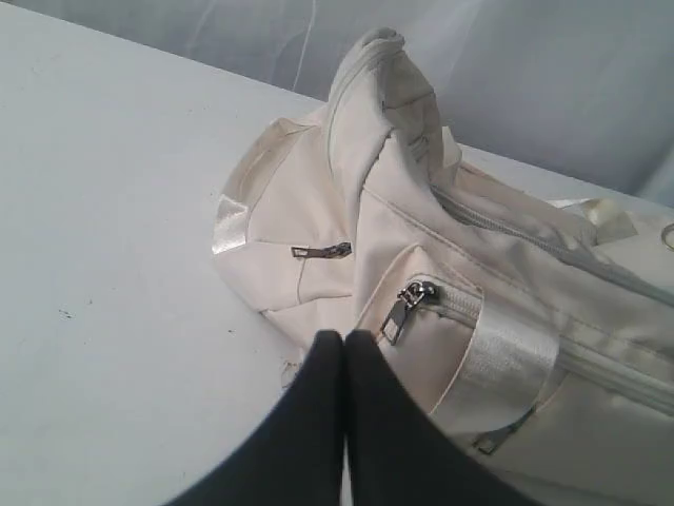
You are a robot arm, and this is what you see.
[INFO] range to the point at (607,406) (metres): 0.23
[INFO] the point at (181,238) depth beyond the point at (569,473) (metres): 0.12
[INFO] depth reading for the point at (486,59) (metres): 0.74
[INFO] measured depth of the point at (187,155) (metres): 0.47
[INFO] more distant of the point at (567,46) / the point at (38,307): point at (567,46)
